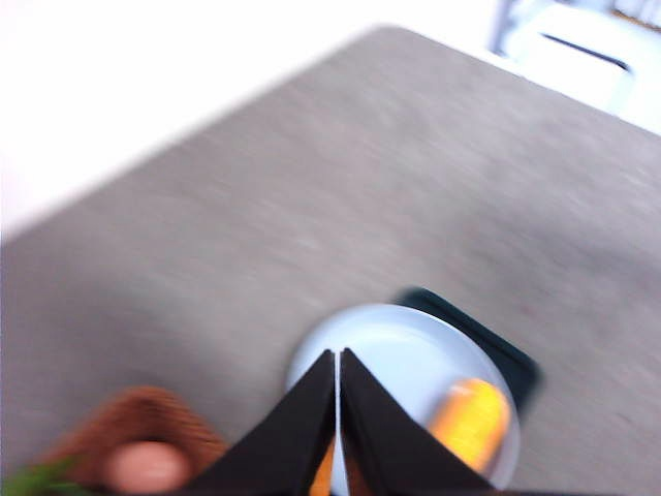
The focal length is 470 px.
farther from lens, the corn seen at (470, 419) or the plate seen at (403, 362) - the plate
more distant of the surface at (153, 281) / the surface at (439, 74) - the surface at (439, 74)
nearer the camera, the surface at (297, 342) or the surface at (551, 233) - the surface at (297, 342)
